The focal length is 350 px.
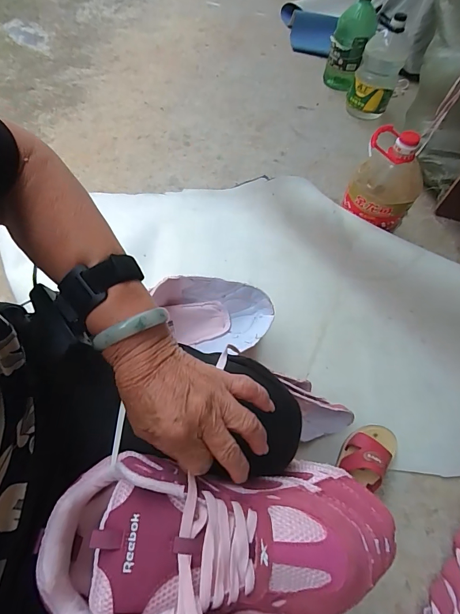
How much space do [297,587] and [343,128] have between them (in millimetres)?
1421

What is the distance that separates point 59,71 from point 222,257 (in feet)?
3.948

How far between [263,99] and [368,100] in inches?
17.08

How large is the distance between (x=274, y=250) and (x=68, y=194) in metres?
0.749

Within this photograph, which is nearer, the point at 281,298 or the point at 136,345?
the point at 136,345

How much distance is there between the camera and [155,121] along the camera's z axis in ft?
4.128

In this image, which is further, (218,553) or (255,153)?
(255,153)

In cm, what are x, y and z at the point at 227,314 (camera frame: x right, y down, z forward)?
(-0.5, 1.0, 63.6)

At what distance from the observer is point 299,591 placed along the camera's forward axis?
0.290m

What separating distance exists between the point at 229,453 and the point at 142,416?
71 mm

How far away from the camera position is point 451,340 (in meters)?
0.808

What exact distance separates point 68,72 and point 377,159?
1.369m

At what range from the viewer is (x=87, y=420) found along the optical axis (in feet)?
1.188

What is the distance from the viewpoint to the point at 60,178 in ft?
0.896

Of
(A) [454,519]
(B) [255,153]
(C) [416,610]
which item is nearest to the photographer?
(C) [416,610]

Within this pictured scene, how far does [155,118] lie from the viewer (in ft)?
4.157

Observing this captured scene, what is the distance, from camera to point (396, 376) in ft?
2.723

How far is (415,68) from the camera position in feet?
5.018

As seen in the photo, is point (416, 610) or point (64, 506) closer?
point (64, 506)

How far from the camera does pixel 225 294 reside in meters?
0.621

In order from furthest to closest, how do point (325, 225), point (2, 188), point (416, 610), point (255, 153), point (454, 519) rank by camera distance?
point (255, 153), point (325, 225), point (454, 519), point (416, 610), point (2, 188)

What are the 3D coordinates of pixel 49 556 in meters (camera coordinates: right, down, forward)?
(-0.131, 0.178, 0.265)

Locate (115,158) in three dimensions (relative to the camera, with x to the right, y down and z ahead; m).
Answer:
(-0.400, -0.519, 1.154)
